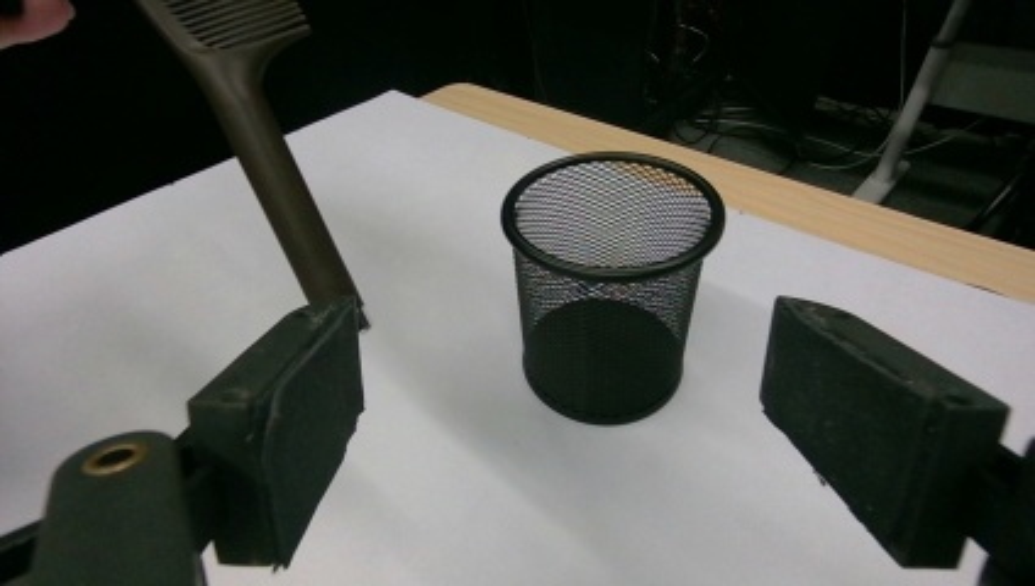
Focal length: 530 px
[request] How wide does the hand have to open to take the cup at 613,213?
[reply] Around 0.071 m, I'd say.
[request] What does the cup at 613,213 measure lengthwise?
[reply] That's around 0.127 m.
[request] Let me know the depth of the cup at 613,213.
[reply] Close to 0.264 m.
